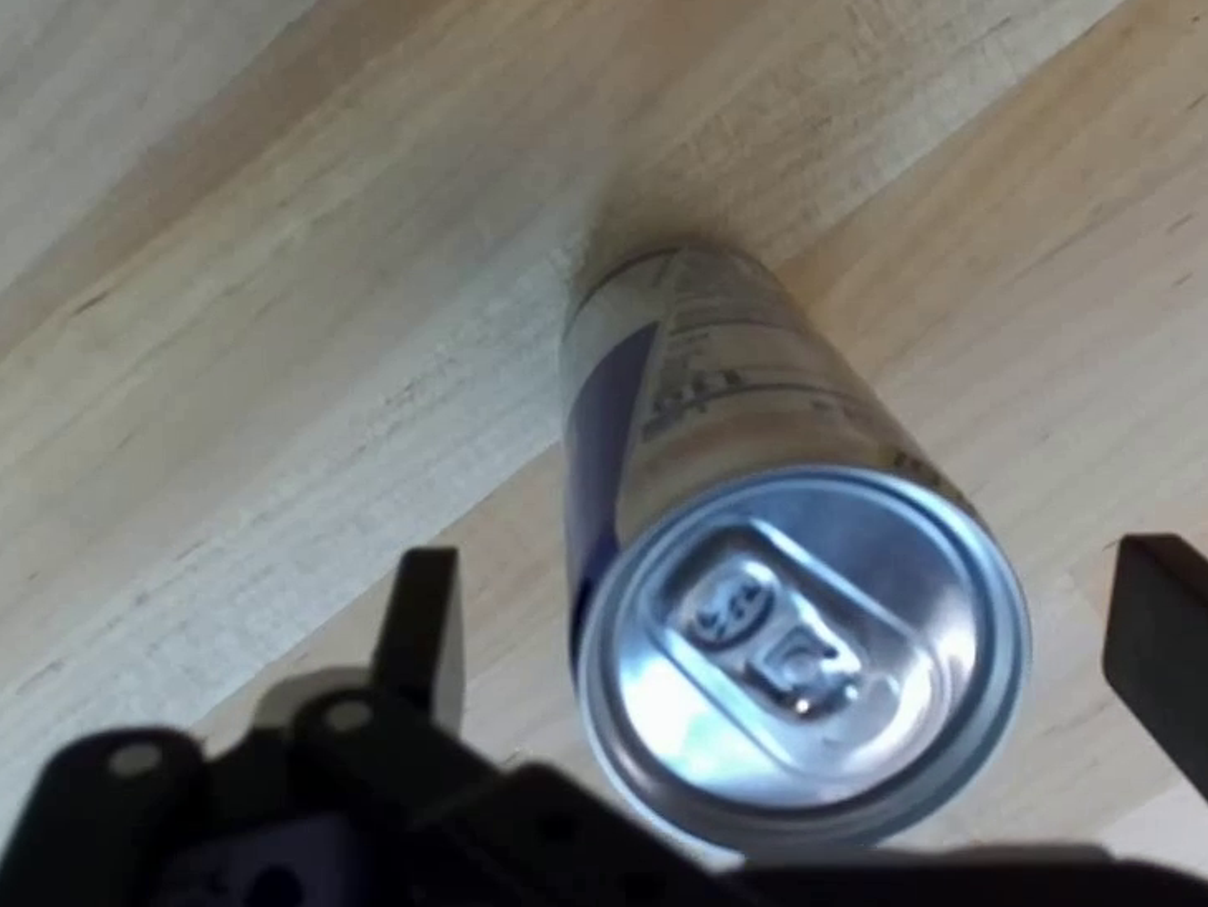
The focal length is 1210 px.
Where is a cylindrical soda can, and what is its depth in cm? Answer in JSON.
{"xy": [800, 629], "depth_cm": 14.3}
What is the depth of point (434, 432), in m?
0.27
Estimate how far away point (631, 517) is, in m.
0.14
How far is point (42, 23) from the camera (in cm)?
24.0
